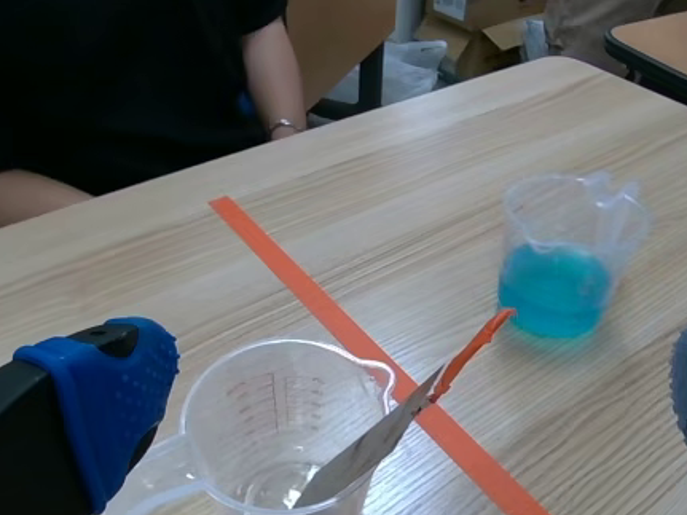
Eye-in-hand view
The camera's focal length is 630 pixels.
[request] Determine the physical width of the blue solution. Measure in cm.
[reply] 7.3 cm
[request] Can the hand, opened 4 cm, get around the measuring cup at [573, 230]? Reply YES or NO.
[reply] NO
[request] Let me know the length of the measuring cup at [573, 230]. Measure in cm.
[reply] 11.3 cm
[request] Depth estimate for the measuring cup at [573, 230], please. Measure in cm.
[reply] 46.4 cm
